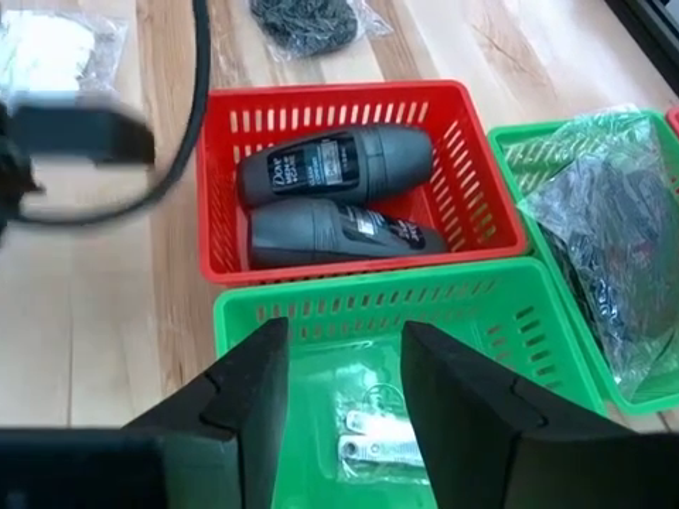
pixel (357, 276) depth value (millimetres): 205
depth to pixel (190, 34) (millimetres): 339
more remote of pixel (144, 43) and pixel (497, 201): pixel (144, 43)
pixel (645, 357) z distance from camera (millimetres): 209
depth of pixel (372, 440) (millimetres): 220
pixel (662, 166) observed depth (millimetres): 258
